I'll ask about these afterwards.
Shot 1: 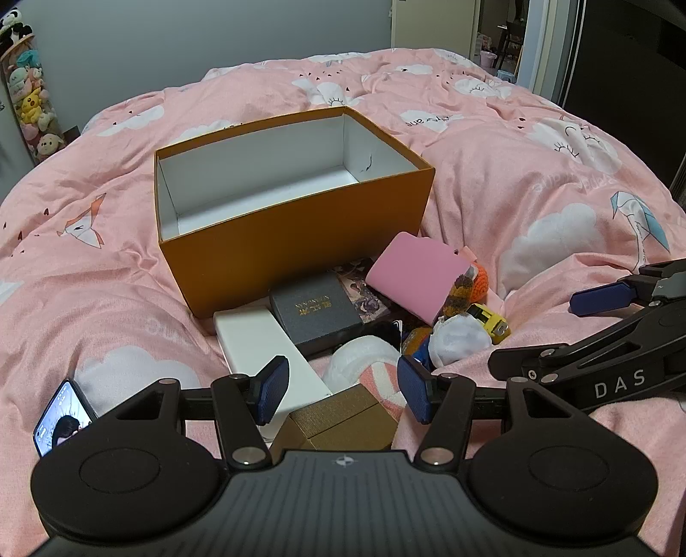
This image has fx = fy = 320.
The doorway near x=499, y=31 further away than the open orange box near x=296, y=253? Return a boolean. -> true
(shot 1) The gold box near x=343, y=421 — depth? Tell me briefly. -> 0.160 metres from the camera.
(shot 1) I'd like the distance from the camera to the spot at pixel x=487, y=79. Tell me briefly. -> Roughly 0.938 metres.
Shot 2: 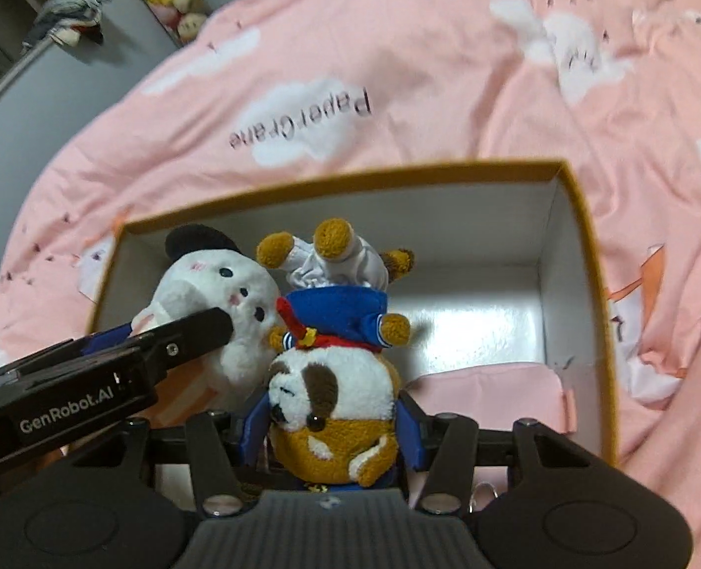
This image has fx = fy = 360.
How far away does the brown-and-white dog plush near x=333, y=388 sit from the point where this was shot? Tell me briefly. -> It's roughly 0.126 metres from the lens.
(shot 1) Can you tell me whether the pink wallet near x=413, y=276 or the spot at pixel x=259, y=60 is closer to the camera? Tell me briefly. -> The pink wallet near x=413, y=276.
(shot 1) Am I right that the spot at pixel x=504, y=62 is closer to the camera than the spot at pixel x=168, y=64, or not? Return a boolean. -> false
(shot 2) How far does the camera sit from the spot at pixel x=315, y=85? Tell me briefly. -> Looks like 0.346 metres.
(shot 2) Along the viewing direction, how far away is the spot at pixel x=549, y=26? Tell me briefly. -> Looks like 0.305 metres.
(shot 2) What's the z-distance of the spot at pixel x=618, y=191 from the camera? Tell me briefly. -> Roughly 0.225 metres.
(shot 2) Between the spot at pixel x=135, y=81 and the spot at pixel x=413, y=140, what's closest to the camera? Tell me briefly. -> Pretty sure it's the spot at pixel x=413, y=140.
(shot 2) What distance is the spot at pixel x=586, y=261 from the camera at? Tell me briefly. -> Depth: 0.141 metres.
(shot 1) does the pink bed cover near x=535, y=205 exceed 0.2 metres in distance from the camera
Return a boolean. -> true
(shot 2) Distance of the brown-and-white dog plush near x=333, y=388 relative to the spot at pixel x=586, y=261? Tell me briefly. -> 0.121 metres or so.
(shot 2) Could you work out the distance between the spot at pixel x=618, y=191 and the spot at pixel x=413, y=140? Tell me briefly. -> Roughly 0.180 metres in a straight line.
